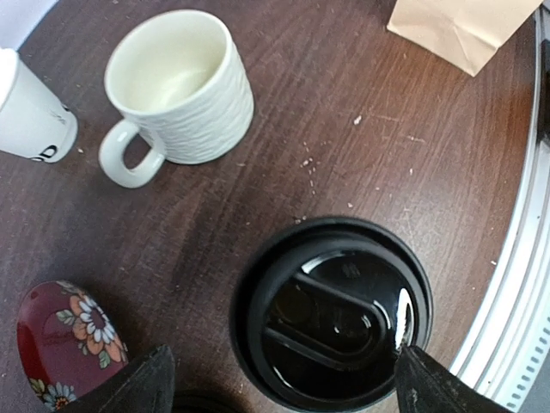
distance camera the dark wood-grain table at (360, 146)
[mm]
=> 236 millimetres
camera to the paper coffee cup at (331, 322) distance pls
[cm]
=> 11 centimetres
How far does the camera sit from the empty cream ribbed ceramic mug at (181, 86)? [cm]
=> 23 centimetres
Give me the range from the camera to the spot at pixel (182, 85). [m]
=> 0.23 metres
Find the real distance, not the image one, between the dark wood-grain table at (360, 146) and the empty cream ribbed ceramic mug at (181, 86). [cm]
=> 17 centimetres
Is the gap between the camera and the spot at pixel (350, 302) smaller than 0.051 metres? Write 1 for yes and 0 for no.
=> 0
